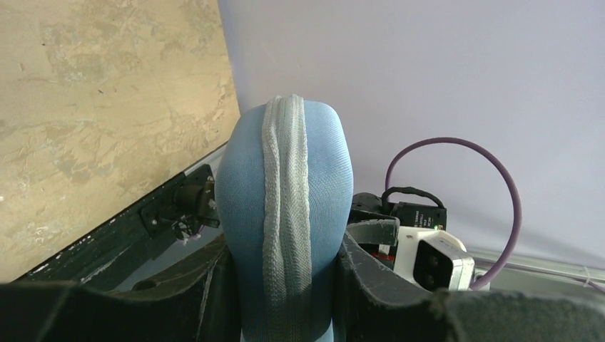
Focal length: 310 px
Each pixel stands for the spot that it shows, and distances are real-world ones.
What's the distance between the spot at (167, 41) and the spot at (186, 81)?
I'd say 3.3 inches.
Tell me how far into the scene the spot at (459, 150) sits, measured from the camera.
Estimated at 26.8 inches.
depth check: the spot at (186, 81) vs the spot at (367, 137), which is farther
That's the spot at (367, 137).
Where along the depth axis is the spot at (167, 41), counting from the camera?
23.1 inches.
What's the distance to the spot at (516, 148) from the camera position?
24.9 inches or so.
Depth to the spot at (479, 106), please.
About 24.6 inches from the camera.
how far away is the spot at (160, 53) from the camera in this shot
22.6 inches, roughly.
